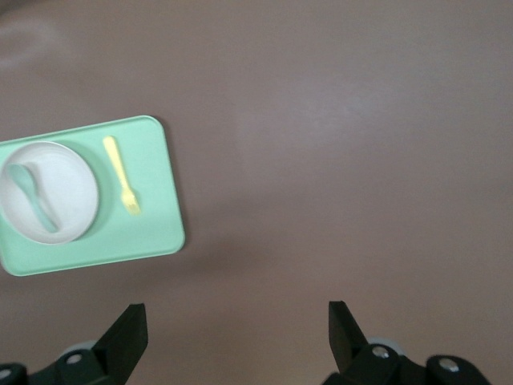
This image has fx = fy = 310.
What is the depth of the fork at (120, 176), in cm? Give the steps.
Physical size ≈ 15.7 cm
Opposite edges: (107, 137), (134, 215)
Size in the image = √((134 - 107)² + (215 - 137)²) = 83 px
Distance from the camera = focal length · physical size / size in the image = 310 · 15.7 / 83 = 58.6 cm
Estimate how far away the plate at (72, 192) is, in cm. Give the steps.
Physical size ≈ 19.9 cm
Opposite edges: (49, 141), (49, 244)
Size in the image = 244 - 141 = 103 px
Distance from the camera = focal length · physical size / size in the image = 310 · 19.9 / 103 = 59.9 cm
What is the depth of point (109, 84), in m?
0.572
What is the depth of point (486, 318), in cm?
58.3
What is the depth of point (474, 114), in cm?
53.8
